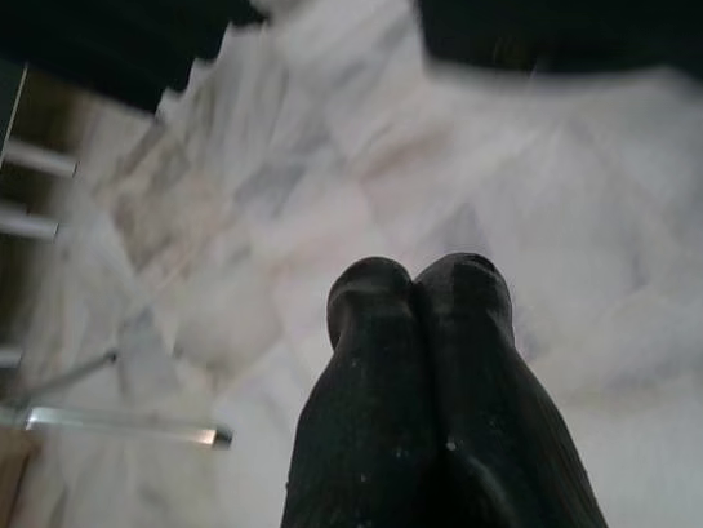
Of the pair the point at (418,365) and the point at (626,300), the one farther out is the point at (626,300).
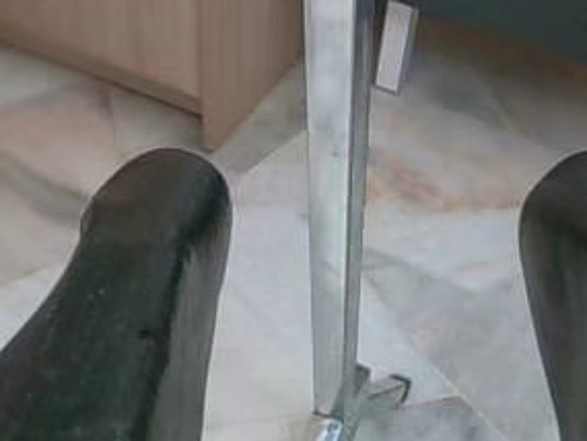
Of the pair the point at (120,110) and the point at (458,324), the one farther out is the point at (120,110).
